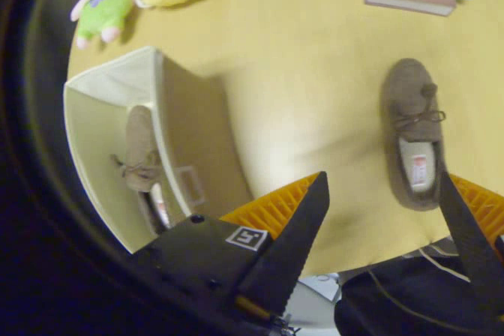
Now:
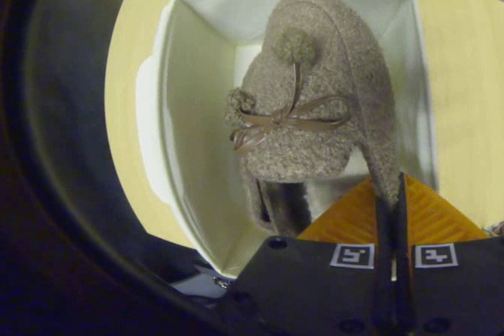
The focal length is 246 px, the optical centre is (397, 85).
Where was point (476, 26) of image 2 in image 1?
[332, 42]
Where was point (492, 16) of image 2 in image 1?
[354, 26]
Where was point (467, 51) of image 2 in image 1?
[320, 74]
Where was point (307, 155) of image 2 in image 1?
moved
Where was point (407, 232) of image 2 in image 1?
on the gripper
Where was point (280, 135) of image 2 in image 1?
moved
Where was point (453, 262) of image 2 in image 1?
on the gripper
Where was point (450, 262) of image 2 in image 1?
on the gripper
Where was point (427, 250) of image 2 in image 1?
on the gripper
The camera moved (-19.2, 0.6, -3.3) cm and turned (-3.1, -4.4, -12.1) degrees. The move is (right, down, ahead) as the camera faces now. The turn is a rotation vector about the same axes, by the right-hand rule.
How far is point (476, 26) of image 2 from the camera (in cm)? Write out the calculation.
Match in image 1: (332, 42)
Lens distortion: too large to triangulate
Depth: about 40.5 cm
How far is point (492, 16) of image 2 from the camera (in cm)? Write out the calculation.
Match in image 1: (354, 26)
Lens distortion: too large to triangulate
Depth: about 42.2 cm
